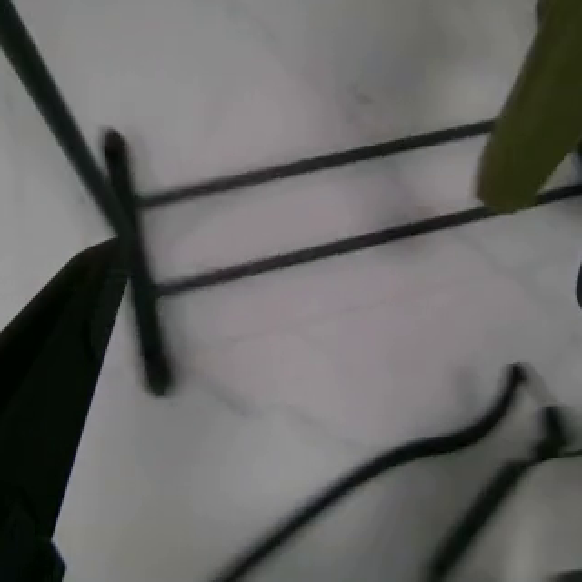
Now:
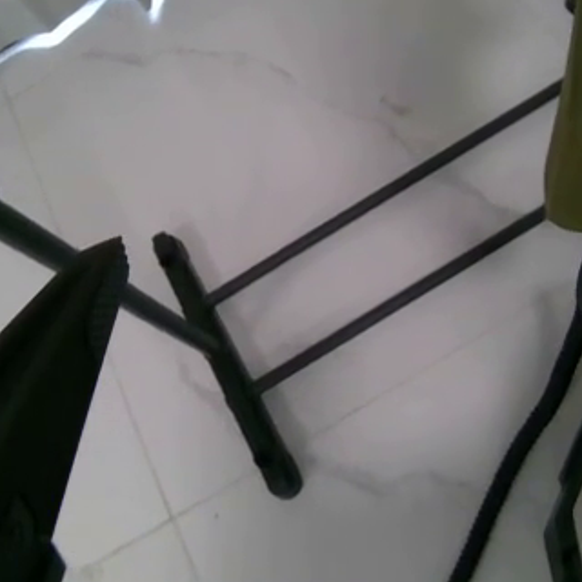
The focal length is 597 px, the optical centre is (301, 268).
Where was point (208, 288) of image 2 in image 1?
[140, 192]
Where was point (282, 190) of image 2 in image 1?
[237, 130]
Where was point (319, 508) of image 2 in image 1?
[185, 412]
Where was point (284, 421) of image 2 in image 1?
[177, 329]
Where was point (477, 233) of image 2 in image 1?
[396, 219]
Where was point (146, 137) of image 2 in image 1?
[123, 43]
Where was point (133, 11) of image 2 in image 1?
out of view
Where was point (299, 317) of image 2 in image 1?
[218, 243]
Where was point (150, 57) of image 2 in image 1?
out of view
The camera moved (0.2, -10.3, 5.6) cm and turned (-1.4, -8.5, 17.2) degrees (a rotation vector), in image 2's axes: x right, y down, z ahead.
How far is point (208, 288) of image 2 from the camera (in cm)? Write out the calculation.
Same point in image 1: (140, 192)
Lens distortion: small
Corrected for the turn = (140, 192) rotated by (1.4, 8.5, -17.2) degrees = (214, 217)
Disparity in y = 217 − 288 = -71 px
Pixels from centre = 217 − 268 = -51 px
Depth = (focal length × move down − pixels from centre × move ahead) ÷ disparity = (597 × (-10.3) − (-51) × 5.6) ÷ (-71) = (-6149.1 − (-285.6)) ÷ (-71) = -5863.5 ÷ (-71) = 82.6 cm
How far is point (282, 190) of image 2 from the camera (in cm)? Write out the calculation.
Same point in image 1: (237, 130)
Lens distortion: small
Corrected for the turn = (237, 130) rotated by (1.4, 8.5, -17.2) degrees = (284, 128)
Disparity in y = 128 − 190 = -62 px
Pixels from centre = 128 − 268 = -140 px
Depth = (focal length × move down − pixels from centre × move ahead) ÷ disparity = (597 × (-10.3) − (-140) × 5.6) ÷ (-62) = (-6149.1 − (-784)) ÷ (-62) = -5365.1 ÷ (-62) = 86.5 cm
